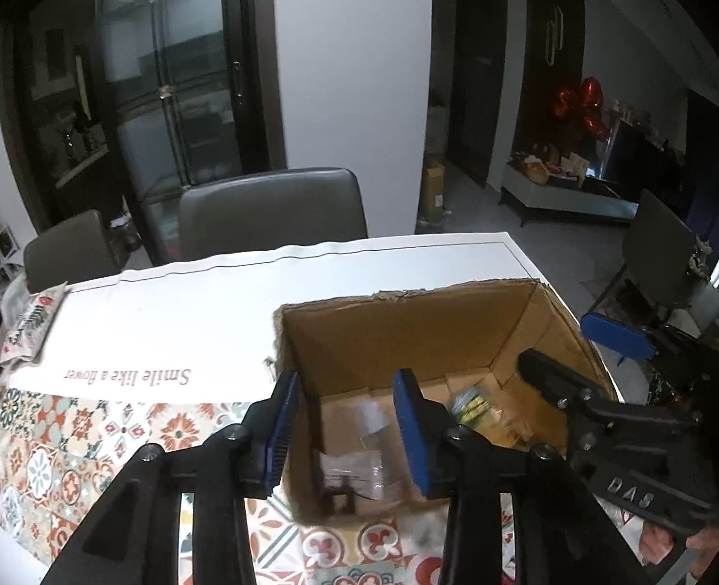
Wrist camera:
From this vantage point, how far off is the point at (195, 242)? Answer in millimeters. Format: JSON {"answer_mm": 513}
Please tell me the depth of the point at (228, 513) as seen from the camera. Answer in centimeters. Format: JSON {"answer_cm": 4.9}
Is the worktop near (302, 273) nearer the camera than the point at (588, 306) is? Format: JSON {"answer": true}
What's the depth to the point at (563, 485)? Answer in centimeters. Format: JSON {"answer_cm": 5.4}
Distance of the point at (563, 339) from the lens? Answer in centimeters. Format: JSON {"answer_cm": 21.0}
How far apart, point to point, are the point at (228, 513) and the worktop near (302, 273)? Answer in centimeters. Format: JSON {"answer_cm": 43.2}
